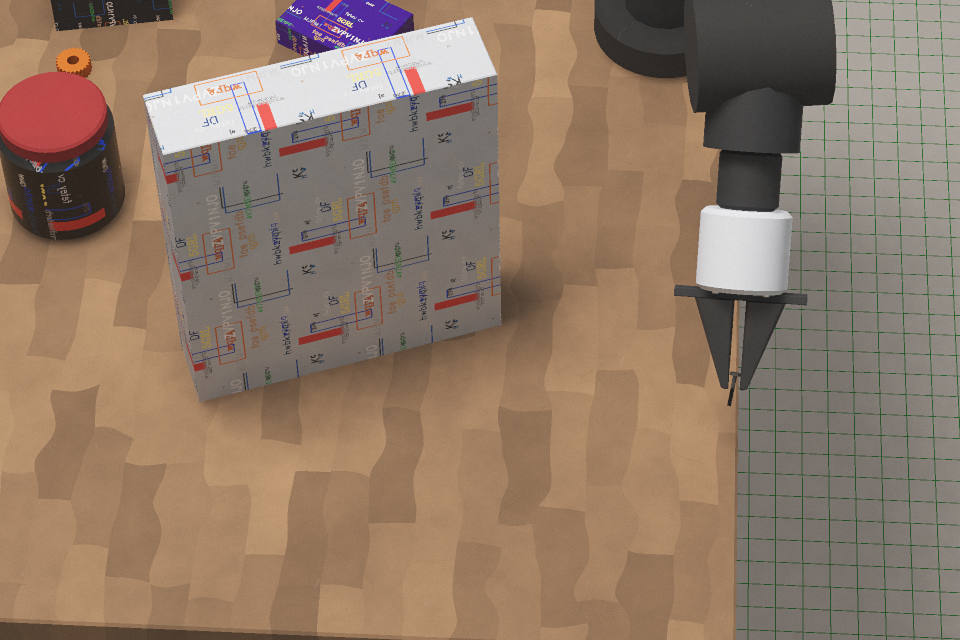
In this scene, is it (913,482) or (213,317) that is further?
(913,482)

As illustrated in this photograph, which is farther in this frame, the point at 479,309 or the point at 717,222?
the point at 479,309

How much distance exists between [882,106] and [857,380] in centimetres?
40.2

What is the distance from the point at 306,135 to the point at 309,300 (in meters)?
0.171

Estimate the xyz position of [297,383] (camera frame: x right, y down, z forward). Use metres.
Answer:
(-0.132, 0.046, 2.173)

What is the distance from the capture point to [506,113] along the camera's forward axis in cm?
233.4

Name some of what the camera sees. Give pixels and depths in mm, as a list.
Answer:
- gear (74, 62): 2371 mm

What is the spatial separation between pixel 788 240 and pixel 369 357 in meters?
0.339

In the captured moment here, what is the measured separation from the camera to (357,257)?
2.093 metres

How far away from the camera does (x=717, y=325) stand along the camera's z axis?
2.037 meters

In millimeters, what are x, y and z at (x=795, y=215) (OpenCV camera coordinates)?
(355, -117, 3368)

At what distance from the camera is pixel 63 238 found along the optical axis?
2.253 m

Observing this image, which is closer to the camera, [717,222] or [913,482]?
[717,222]

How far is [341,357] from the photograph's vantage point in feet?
7.133

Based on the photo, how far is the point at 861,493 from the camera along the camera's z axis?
313.0cm

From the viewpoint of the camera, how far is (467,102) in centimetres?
200.4

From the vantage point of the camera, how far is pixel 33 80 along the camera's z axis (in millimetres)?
2224

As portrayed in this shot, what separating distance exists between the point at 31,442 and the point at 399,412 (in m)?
0.264
